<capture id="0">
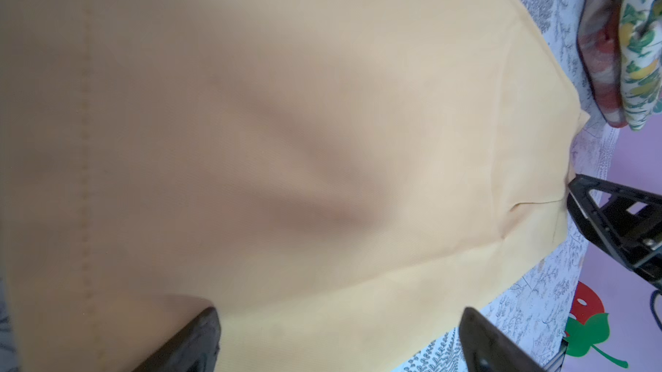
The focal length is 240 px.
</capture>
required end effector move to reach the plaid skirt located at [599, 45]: right by 26.7 cm, up by 9.1 cm, forward by 21.7 cm
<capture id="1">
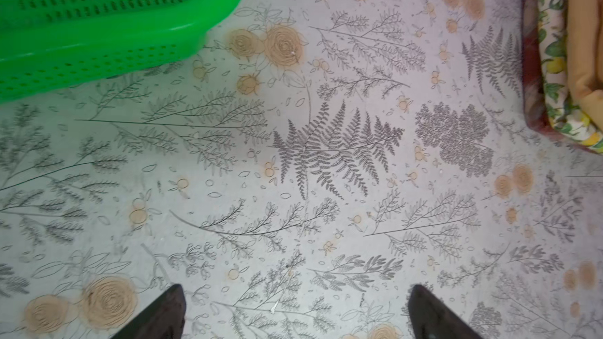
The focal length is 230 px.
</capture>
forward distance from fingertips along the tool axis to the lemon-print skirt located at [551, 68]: 25.7 cm
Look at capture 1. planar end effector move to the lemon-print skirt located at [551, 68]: right by 33.5 cm, up by 6.1 cm
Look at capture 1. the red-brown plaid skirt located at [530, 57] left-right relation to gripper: right
